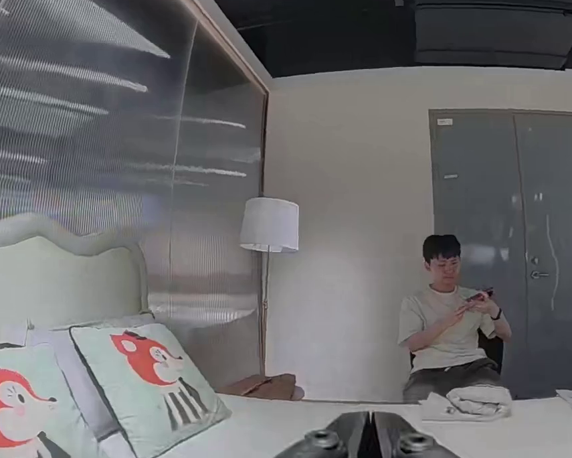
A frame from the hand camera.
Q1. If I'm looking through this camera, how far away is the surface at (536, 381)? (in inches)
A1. Roughly 90 in.

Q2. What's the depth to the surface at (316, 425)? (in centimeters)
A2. Depth: 105 cm.

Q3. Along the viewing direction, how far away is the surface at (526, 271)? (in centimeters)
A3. It's roughly 243 cm from the lens.

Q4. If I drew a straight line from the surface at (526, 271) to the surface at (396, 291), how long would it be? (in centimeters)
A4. I get 103 cm.

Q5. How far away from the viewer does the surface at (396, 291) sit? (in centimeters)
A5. Approximately 273 cm.

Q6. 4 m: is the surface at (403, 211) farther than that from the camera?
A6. No.

